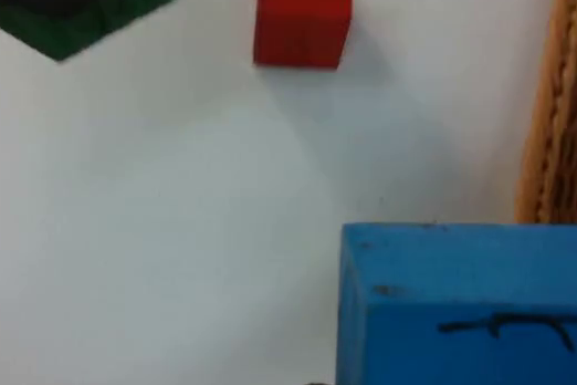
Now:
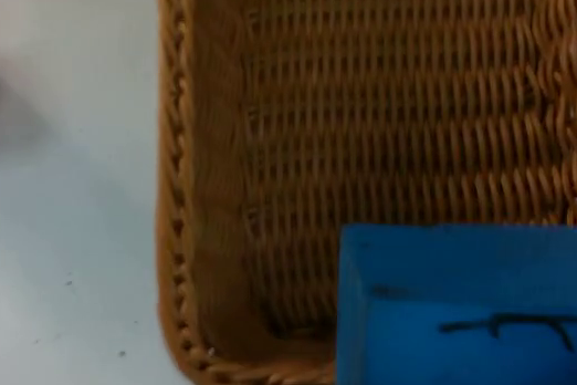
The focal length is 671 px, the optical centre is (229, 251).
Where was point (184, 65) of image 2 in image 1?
[572, 46]
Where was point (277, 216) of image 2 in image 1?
out of view
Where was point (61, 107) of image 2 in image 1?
[405, 59]
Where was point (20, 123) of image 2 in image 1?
[369, 62]
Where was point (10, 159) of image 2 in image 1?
[354, 88]
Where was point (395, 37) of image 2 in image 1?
out of view
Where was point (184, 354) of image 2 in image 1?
hidden
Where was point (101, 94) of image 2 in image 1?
[440, 58]
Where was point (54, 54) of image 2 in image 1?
[408, 16]
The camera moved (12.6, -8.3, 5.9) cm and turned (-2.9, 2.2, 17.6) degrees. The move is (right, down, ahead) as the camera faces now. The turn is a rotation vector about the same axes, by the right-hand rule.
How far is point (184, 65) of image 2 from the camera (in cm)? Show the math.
In image 1: (572, 46)
Lens distortion: small
Corrected for the turn = (572, 46) rotated by (2.9, -2.2, -17.6) degrees = (464, -79)
Disparity in x = 464 - 184 = 280 px
Pixels from centre = 464 - 229 = 235 px
Depth = (focal length * move right - pixels from centre * move ahead) / disparity = (671 * 12.6 - 235 * 5.9) / 280 = (8454.6 - 1386.5) / 280 = 7068.1 / 280 = 25.2 cm
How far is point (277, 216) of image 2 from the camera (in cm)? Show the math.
In image 1: out of view, so can't triangulate
Estimated depth: about 29.4 cm
